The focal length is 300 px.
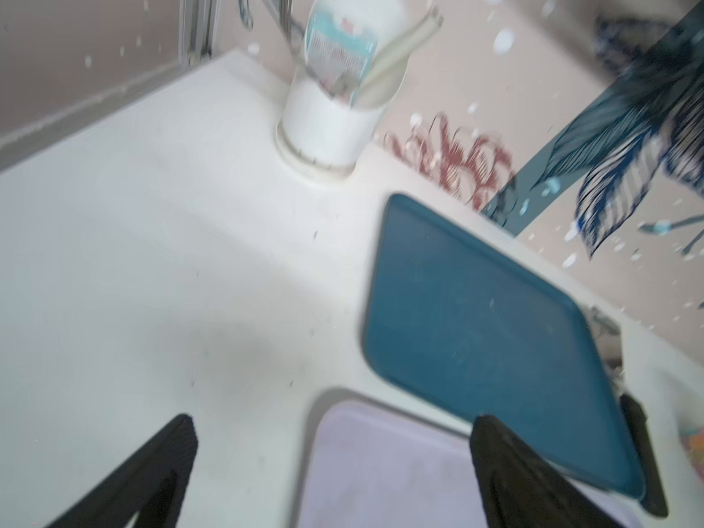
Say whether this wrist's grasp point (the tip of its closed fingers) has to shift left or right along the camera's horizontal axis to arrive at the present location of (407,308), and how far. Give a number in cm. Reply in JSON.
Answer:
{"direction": "right", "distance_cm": 6.7}

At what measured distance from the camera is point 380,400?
273mm

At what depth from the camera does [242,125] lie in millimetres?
371

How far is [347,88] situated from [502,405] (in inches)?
14.21

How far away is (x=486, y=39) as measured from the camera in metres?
0.404

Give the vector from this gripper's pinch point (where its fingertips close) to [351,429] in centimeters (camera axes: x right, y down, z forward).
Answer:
(0.4, 7.9, 15.1)

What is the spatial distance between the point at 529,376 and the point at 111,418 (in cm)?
42.0

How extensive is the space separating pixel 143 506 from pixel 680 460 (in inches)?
26.46

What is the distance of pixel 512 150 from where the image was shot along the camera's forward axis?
490 millimetres

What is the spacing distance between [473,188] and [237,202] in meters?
0.412

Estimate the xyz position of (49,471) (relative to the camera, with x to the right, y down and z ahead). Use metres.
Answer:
(-0.167, 0.107, 0.155)

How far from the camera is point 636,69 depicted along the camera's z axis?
39.7 cm

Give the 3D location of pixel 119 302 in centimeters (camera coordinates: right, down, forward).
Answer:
(-17.4, 2.7, 21.1)

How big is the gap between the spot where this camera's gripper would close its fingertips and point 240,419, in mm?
150

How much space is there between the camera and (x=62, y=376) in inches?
6.94

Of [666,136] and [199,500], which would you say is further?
[666,136]

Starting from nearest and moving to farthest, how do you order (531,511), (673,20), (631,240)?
(531,511)
(673,20)
(631,240)

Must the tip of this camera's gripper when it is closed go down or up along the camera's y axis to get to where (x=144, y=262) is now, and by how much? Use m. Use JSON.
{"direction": "up", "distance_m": 0.050}

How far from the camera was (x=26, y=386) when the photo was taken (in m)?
0.166

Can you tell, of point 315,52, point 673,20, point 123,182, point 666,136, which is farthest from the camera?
point 666,136

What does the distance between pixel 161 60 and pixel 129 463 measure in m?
0.527

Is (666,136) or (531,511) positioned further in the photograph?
(666,136)

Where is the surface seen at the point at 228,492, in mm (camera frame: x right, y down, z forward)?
(-80, 138, 189)

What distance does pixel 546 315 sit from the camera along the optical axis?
1.548ft

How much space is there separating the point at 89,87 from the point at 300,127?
0.258 meters

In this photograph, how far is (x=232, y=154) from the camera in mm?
338
